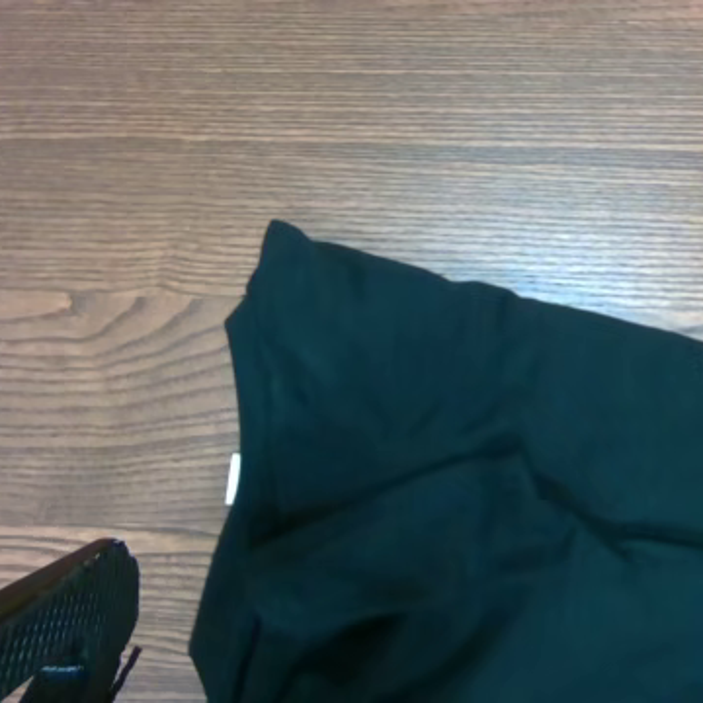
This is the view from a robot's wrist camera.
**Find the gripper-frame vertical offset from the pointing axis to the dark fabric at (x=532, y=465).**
It's 4.9 inches down.

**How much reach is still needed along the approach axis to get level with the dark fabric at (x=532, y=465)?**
About 7.9 inches.

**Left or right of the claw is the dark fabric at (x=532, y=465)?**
Pretty sure it's right.

